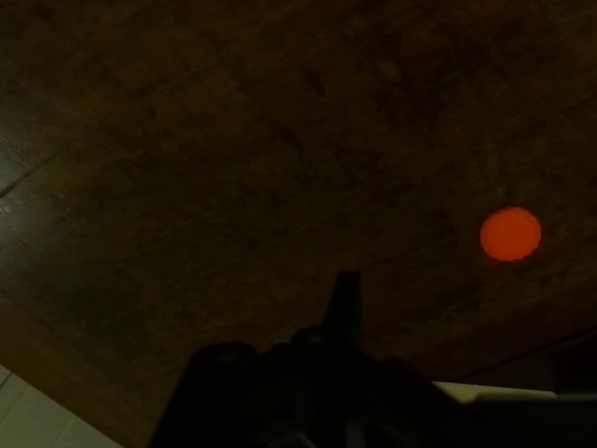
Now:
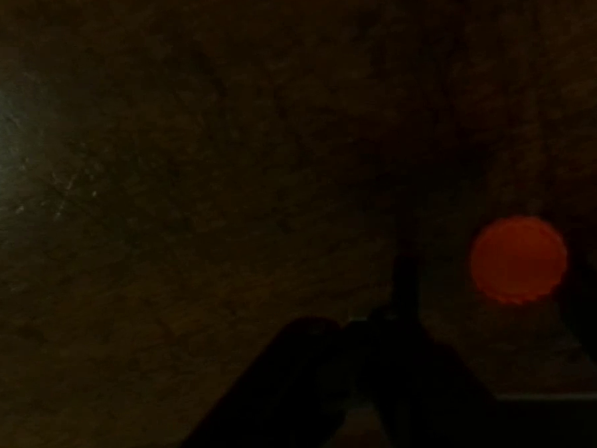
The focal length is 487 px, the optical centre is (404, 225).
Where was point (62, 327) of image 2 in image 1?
[206, 308]
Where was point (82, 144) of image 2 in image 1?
[218, 191]
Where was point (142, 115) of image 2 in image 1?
[254, 170]
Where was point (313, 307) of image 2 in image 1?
[369, 272]
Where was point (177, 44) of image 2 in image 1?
[273, 127]
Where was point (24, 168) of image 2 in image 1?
[182, 210]
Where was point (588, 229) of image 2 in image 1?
[535, 200]
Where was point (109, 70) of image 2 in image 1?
[233, 147]
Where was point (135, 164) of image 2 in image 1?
[251, 199]
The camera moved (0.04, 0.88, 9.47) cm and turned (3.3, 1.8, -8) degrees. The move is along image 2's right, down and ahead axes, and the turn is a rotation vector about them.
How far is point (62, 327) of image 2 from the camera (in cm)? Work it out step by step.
Match in image 1: (206, 308)
Lens distortion: small
Corrected for the turn = (206, 308) rotated by (-3.3, -1.8, 8) degrees = (174, 308)
Shift in x = 174 - 62 = 112 px
Pixels from centre = 174 - 404 = -230 px
Depth = (focal length × move right - pixels from centre × move ahead) / shift = (487 × 0.04 - (-230) × 9.47) / 112 = (19.48 - (-2178.1)) / 112 = 2197.58 / 112 = 19.6 cm
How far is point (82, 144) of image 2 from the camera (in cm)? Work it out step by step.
Match in image 1: (218, 191)
Lens distortion: small
Corrected for the turn = (218, 191) rotated by (-3.3, -1.8, 8) degrees = (206, 192)
Shift in x = 206 - 82 = 124 px
Pixels from centre = 206 - 404 = -198 px
Depth = (focal length × move right - pixels from centre × move ahead) / shift = (487 × 0.04 - (-198) × 9.47) / 124 = (19.48 - (-1875.06)) / 124 = 1894.54 / 124 = 15.3 cm
